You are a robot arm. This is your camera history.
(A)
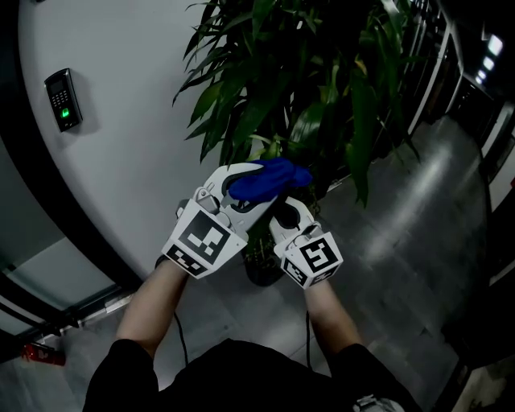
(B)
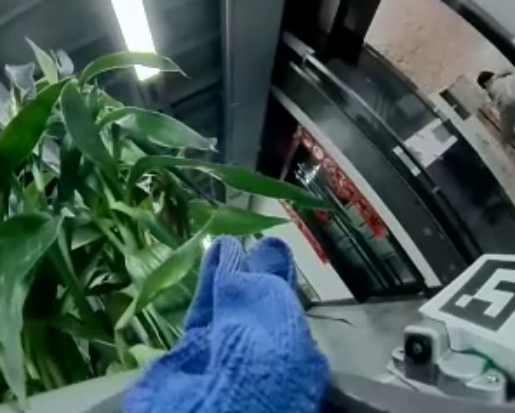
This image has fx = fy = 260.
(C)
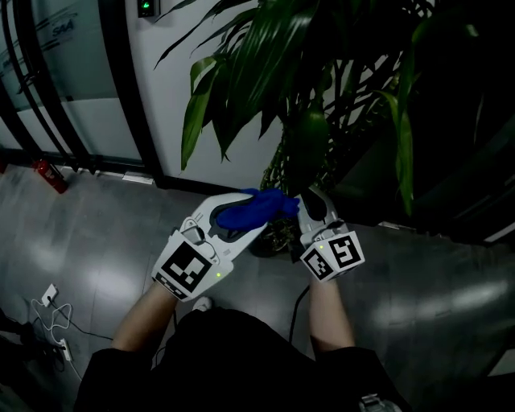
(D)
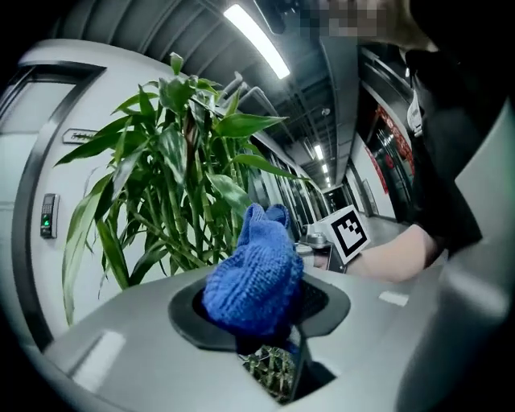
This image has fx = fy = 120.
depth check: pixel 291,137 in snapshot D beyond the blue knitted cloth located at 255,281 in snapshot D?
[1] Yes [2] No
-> 1
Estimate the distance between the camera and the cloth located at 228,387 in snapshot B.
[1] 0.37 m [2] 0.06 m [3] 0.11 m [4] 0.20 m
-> 2
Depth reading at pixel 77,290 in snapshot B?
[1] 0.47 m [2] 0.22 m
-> 2
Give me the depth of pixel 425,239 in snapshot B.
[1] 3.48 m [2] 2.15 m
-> 2
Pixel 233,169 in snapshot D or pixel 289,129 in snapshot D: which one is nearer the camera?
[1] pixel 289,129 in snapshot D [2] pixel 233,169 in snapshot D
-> 2
